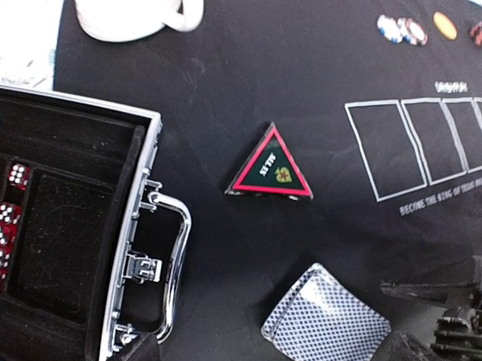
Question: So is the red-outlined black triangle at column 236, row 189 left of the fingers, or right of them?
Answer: My answer: left.

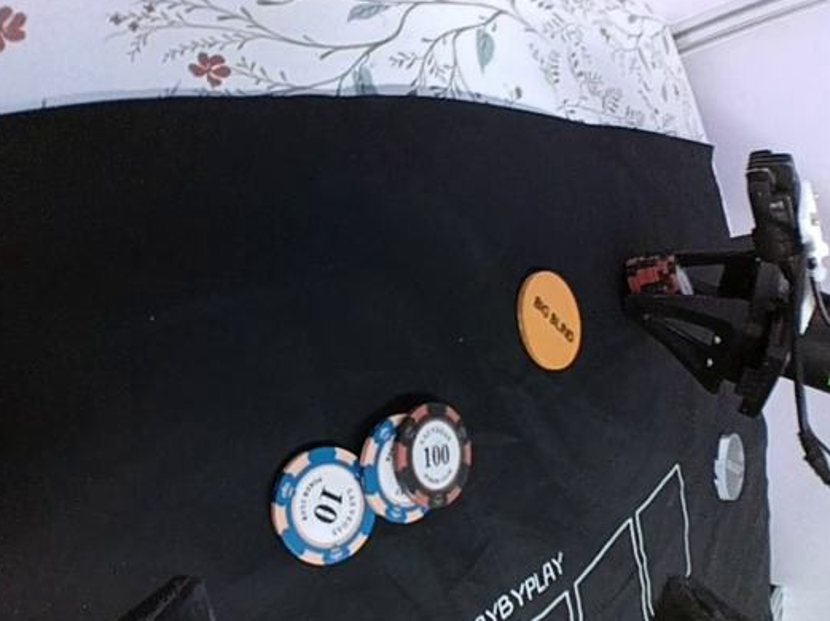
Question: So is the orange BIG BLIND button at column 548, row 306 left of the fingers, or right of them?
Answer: My answer: right.

